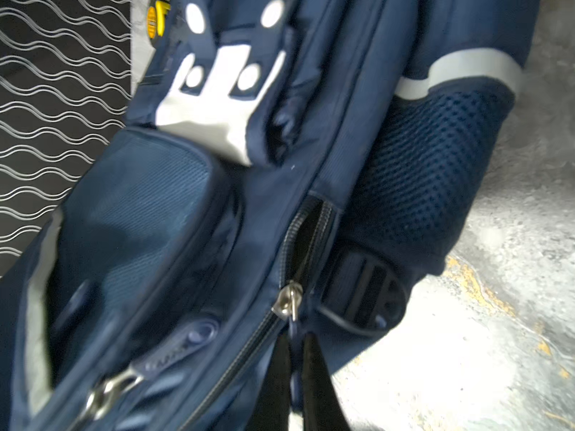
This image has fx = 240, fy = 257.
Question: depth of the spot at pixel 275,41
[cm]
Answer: 12.6cm

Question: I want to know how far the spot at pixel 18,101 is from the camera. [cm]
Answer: 54.3cm

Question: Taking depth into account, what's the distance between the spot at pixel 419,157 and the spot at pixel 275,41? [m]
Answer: 0.091m

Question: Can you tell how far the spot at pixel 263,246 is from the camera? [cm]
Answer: 9.9cm

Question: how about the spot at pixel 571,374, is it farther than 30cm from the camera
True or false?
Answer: false

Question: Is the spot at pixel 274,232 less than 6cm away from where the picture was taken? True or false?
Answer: false

